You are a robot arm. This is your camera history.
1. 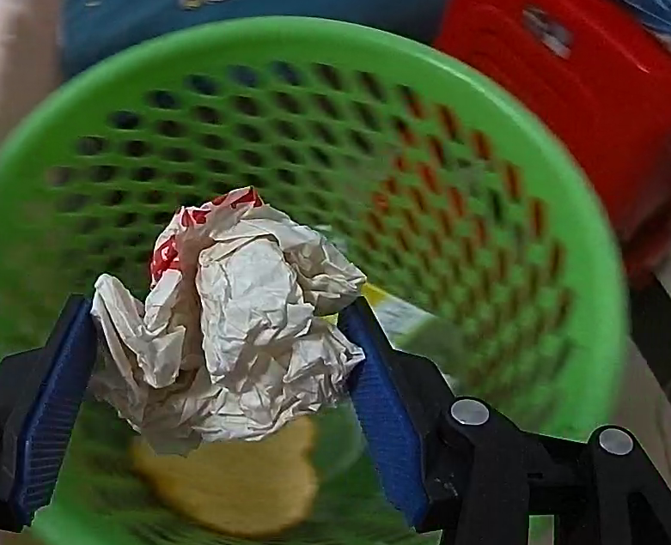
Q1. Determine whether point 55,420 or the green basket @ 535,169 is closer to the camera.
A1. point 55,420

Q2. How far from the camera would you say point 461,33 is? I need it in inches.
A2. 20.0

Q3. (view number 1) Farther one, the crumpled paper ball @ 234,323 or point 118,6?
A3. point 118,6

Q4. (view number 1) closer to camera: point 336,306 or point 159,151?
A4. point 336,306

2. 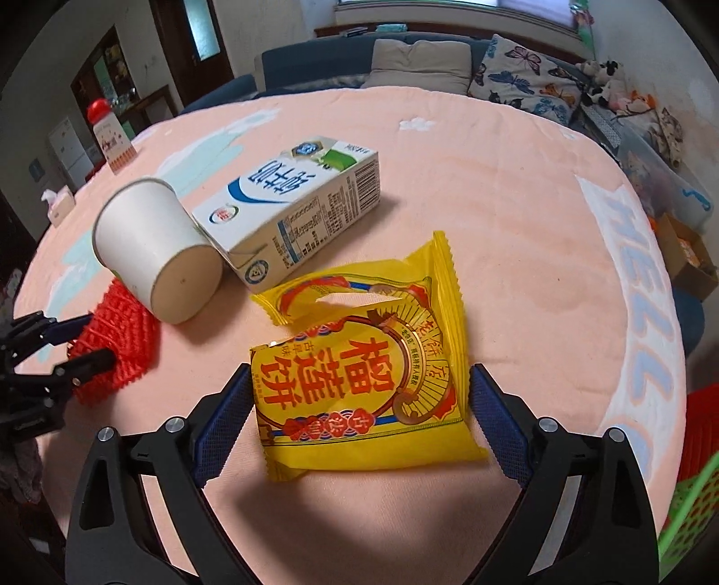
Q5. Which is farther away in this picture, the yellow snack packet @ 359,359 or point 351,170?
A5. point 351,170

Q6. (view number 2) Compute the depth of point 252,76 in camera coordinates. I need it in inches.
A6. 60.1

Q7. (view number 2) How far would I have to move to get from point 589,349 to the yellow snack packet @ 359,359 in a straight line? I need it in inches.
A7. 5.1

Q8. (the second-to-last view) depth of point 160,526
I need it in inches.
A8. 7.4

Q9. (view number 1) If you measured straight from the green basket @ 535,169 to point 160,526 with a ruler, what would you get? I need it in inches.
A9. 8.7

